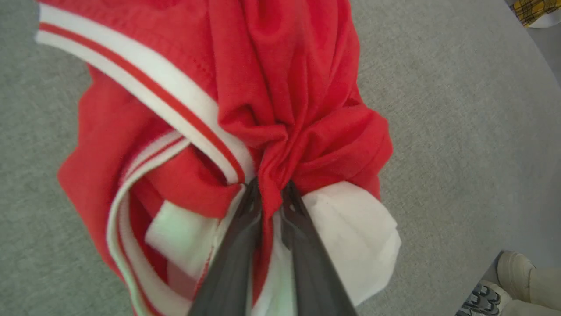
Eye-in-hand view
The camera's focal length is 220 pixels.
Give me the range from the camera to the spot at pixel x=254, y=32. Reply in plain English.

Relative to the camera, the spot at pixel x=254, y=32 sits at a depth of 7.5 cm.

Which has more distance from the camera: the spot at pixel x=238, y=152 or the spot at pixel x=497, y=206? Reply in plain English.

Comparing the spot at pixel x=238, y=152 and the spot at pixel x=497, y=206, the more distant object is the spot at pixel x=497, y=206.

Tell me whether the spot at pixel x=128, y=138 is closer to the camera than the spot at pixel x=393, y=14.

yes

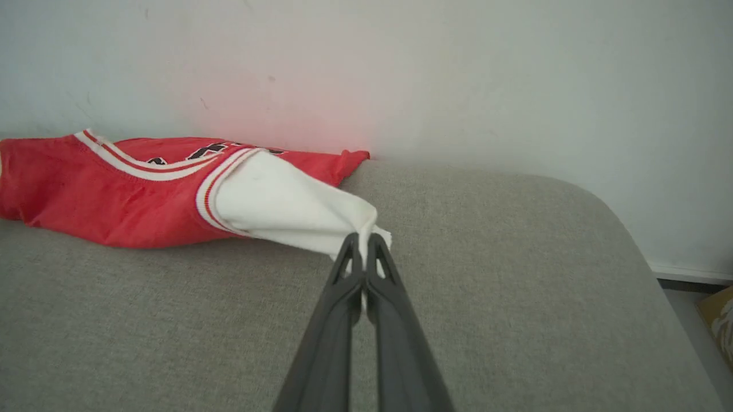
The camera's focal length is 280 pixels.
Give me the range from the camera to the spot at pixel x=249, y=219. Reply in plain English.

Relative to the camera, the spot at pixel x=249, y=219 sits at a depth of 14.6 cm.

Which has more distance from the camera: the spot at pixel x=434, y=333 or the spot at pixel x=67, y=66? Reply in plain English.

Comparing the spot at pixel x=434, y=333 and the spot at pixel x=67, y=66, the more distant object is the spot at pixel x=67, y=66.

Tell me whether the spot at pixel x=582, y=256 is closer to the camera than the spot at pixel x=286, y=273.

no

